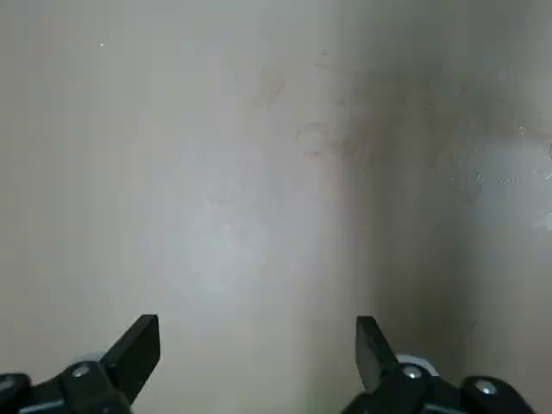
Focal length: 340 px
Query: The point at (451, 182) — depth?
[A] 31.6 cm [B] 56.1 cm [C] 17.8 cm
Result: [B]
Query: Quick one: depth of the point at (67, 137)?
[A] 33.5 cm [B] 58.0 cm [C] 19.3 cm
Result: [B]
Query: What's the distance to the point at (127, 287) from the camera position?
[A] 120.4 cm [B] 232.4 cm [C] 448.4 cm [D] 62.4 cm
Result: [D]
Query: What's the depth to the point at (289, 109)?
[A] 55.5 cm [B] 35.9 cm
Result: [A]
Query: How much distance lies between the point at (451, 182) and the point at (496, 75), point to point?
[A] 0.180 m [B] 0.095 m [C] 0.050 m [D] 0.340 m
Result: [A]
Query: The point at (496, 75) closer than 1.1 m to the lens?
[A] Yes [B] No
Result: [A]
